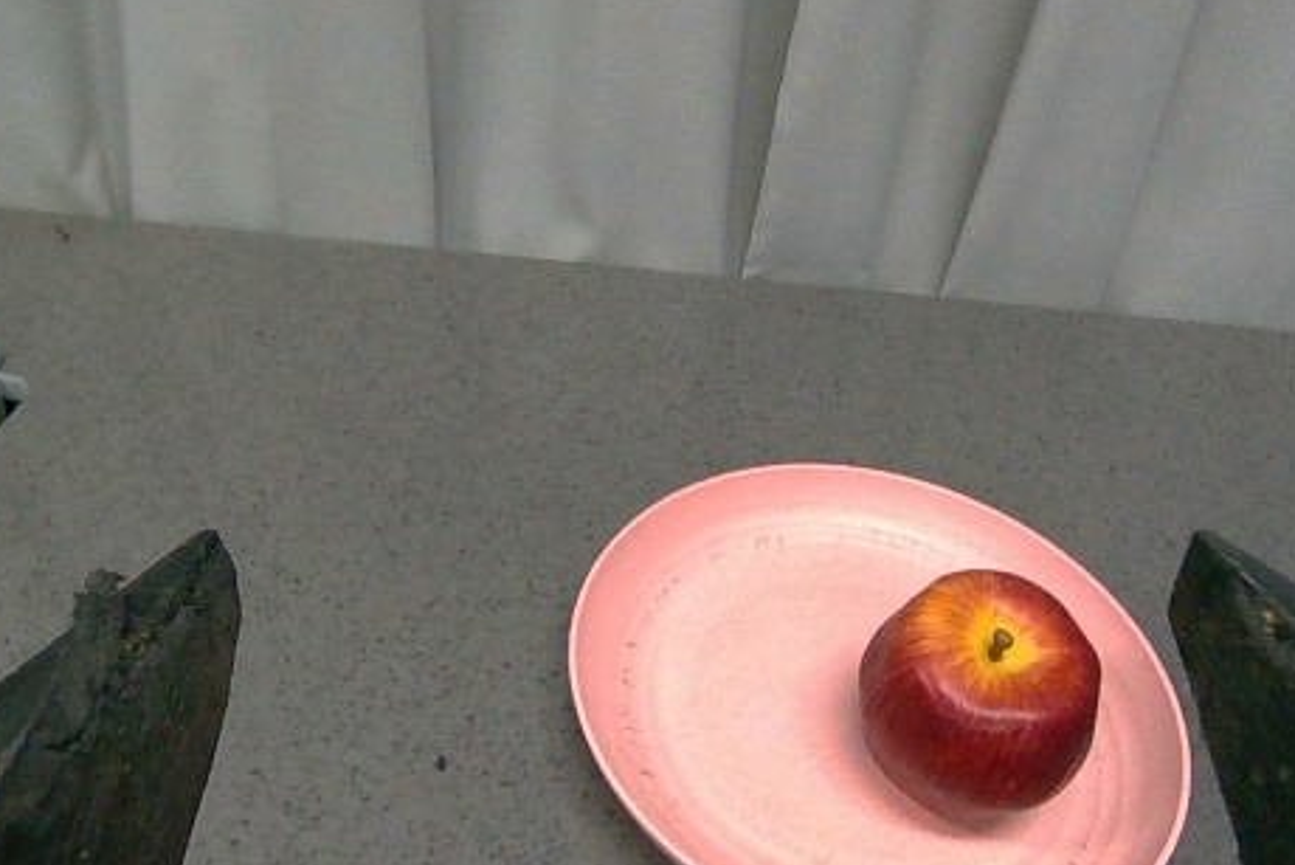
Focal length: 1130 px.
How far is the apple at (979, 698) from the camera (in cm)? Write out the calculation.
Actual span ≈ 8.3 cm
Edge pixels: (895, 783), (1066, 611)
Apparent span = √((1066 - 895)² + (783 - 611)²) = 243 px
Depth = focal length · actual span / apparent span = 1130 · 8.3 / 243 = 38.6 cm
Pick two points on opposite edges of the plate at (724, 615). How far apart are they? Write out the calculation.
Actual span ≈ 22.3 cm
Edge pixels: (593, 572), (1167, 860)
Apparent span = √((1167 - 593)² + (860 - 572)²) = 642 px
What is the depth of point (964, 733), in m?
0.359
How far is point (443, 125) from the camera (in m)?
0.710
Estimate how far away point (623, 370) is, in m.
0.635
